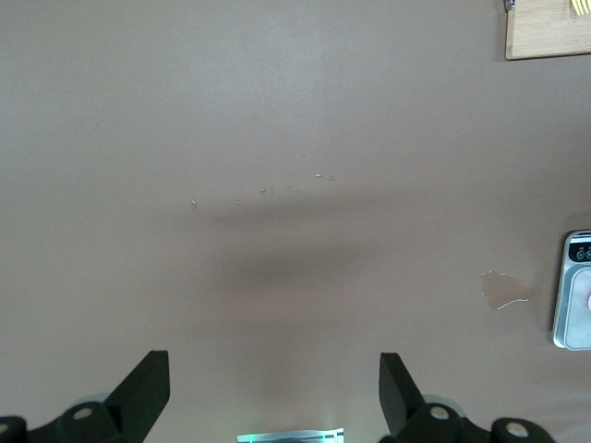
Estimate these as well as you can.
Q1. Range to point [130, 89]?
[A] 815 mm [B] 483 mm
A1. B

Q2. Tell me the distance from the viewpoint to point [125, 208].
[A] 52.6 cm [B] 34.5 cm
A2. A

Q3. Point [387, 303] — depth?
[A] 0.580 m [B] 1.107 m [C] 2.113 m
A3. A

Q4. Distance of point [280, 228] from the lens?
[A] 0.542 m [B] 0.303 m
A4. A

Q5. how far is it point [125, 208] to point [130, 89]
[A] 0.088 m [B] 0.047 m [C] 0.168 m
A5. C

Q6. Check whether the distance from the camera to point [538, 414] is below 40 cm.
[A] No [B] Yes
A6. A

